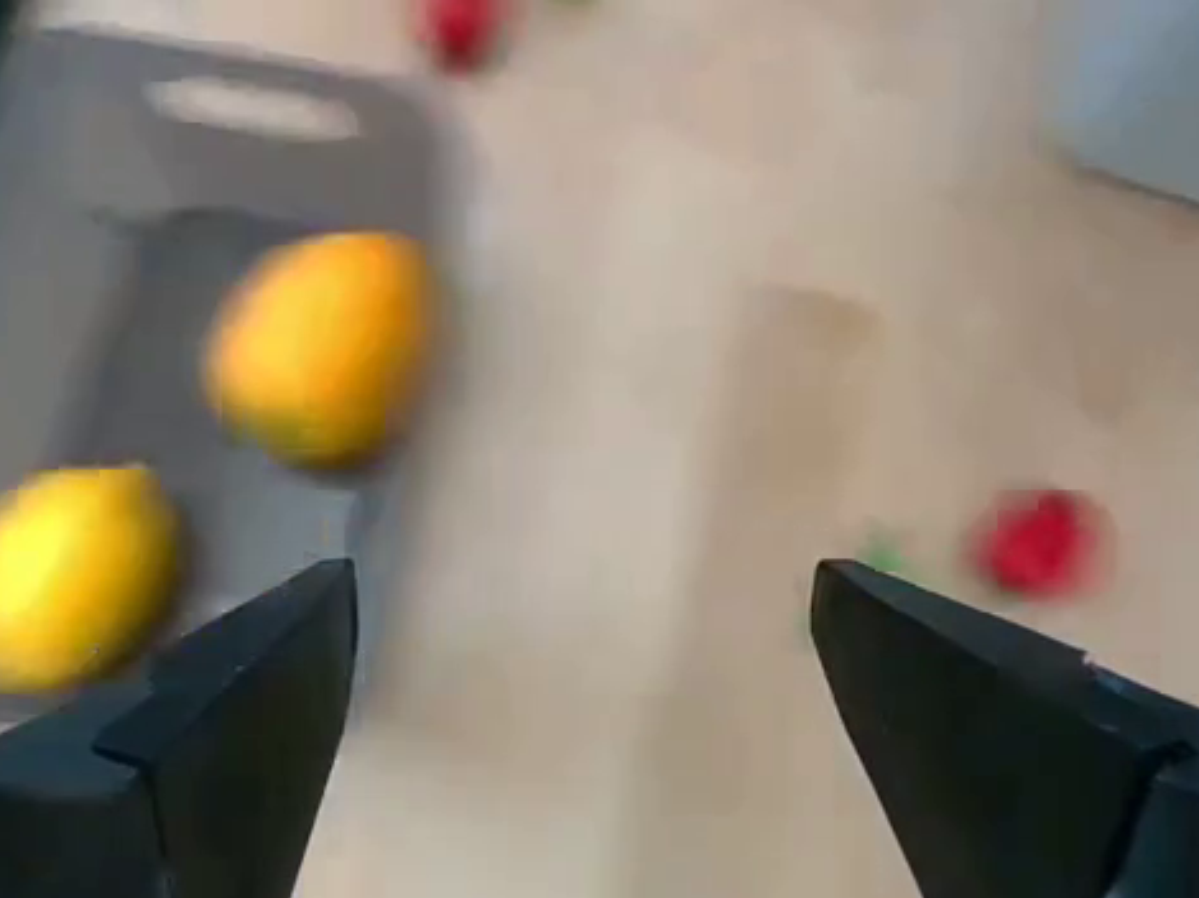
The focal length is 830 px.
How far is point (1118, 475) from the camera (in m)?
0.274
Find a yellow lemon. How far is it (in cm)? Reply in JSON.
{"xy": [65, 577], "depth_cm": 22.0}
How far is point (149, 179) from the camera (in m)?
0.285
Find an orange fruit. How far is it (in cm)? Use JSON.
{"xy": [320, 343], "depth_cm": 22.7}
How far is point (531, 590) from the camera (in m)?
0.266
